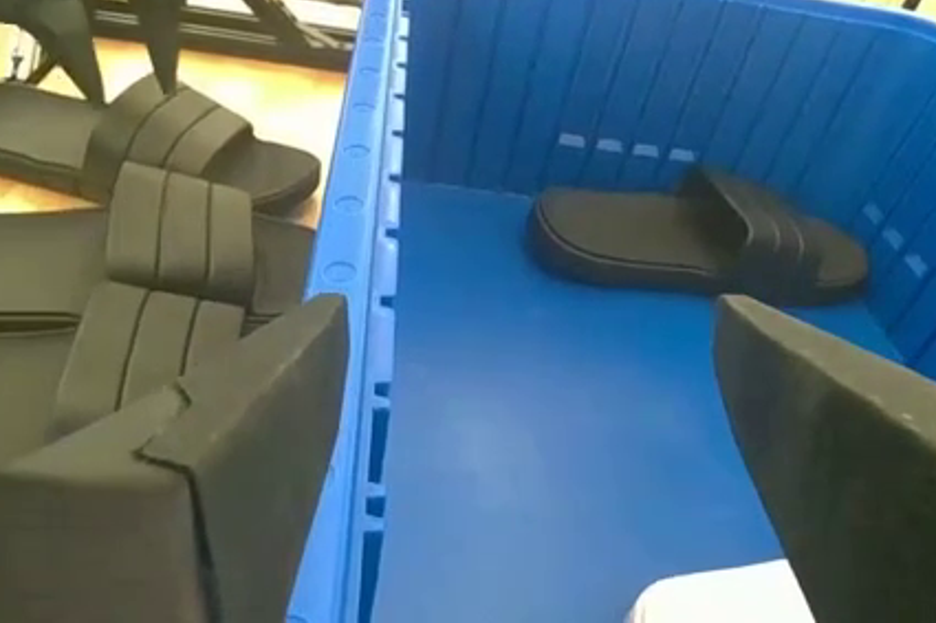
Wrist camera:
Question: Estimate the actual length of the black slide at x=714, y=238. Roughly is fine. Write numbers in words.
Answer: twenty-six centimetres

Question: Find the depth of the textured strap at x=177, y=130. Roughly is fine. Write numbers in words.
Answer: forty-nine centimetres

